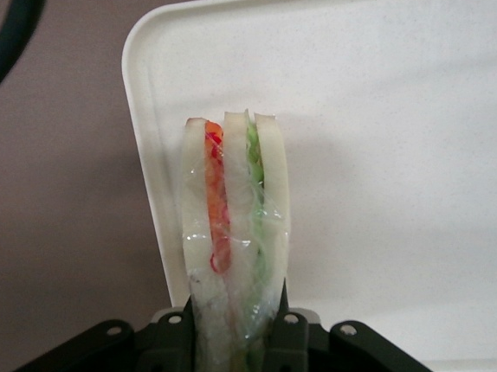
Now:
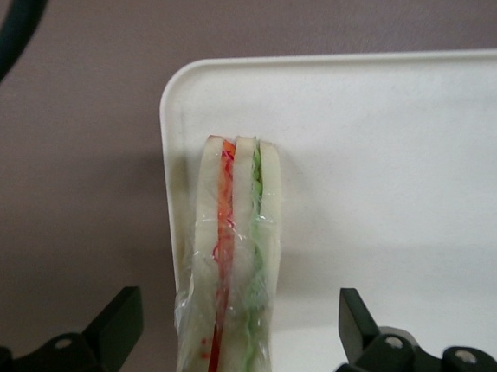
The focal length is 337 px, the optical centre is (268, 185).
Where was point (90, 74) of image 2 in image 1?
[40, 39]
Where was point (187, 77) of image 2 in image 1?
[148, 29]
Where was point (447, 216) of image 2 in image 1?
[458, 163]
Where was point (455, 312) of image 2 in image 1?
[475, 271]
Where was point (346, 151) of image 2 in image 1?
[337, 98]
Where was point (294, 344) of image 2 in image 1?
hidden
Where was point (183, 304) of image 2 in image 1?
moved
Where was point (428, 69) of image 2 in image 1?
out of view
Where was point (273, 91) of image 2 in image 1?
[247, 36]
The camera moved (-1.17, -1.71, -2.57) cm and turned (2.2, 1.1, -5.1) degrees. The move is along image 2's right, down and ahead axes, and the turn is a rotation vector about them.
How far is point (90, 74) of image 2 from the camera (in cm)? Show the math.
In image 1: (40, 39)
Lens distortion: small
With the camera's turn undone = (40, 39) rotated by (-2.2, -1.1, 5.1) degrees = (48, 33)
Parallax in x = 48 − 90 = -42 px
Pixels from centre = 48 − 268 = -220 px
Depth = (focal length × move right − pixels from centre × move ahead) / parallax = (337 × (-1.17) − (-220) × (-2.57)) / (-42) = (-394.29 − 565.4) / (-42) = -959.69 / (-42) = 22.8 cm
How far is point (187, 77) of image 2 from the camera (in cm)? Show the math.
In image 1: (148, 29)
Lens distortion: small
With the camera's turn undone = (148, 29) rotated by (-2.2, -1.1, 5.1) degrees = (156, 33)
Parallax in y = 33 − 77 = -44 px
Pixels from centre = 33 − 185 = -152 px
Depth = (focal length × move down − pixels from centre × move ahead) / parallax = (337 × (-1.71) − (-152) × (-2.57)) / (-44) = (-576.27 − 390.64) / (-44) = -966.91 / (-44) = 22.0 cm
